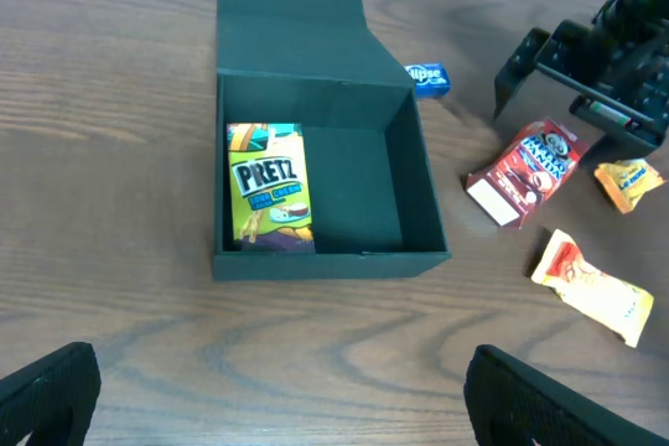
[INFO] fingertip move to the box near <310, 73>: 3.0 centimetres right / 3.1 centimetres up / 34.6 centimetres forward
